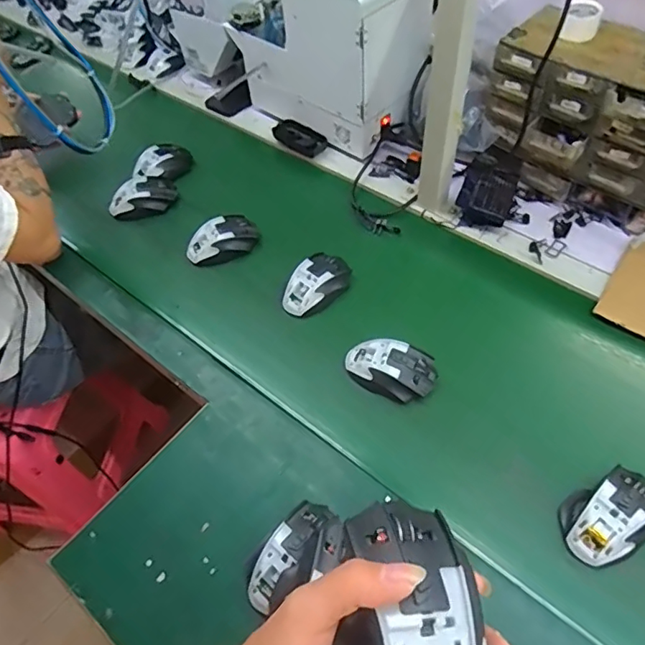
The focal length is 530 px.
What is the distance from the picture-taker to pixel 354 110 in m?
0.877

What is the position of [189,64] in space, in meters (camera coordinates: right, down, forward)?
(-0.291, -0.567, 1.156)

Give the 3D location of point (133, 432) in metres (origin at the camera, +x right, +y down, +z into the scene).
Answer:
(-0.488, 0.283, 1.359)

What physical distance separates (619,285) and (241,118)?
76.4 cm

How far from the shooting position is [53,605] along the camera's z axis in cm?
128.6

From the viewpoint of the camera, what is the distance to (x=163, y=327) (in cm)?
77.8

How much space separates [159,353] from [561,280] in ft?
1.927

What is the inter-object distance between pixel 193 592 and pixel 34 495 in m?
0.802

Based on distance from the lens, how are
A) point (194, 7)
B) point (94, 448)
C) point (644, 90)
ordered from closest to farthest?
point (644, 90), point (194, 7), point (94, 448)

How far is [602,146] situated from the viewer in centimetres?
75.2

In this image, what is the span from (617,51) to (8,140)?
0.900 m

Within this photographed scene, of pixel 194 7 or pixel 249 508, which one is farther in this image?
pixel 194 7

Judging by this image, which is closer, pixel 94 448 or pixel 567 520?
pixel 567 520

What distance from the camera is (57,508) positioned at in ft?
4.023

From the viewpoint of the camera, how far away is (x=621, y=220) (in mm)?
820

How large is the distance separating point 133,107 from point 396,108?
0.596m

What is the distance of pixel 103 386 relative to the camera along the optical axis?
60.54 inches

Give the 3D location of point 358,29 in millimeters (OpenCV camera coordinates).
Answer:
(53, -430, 772)

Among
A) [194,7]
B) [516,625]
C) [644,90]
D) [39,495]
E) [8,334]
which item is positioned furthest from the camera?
[194,7]

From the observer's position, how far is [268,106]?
41.47 inches

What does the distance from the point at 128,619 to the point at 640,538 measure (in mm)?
540

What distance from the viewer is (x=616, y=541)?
53.9 cm

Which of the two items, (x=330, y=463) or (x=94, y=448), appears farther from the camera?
(x=94, y=448)
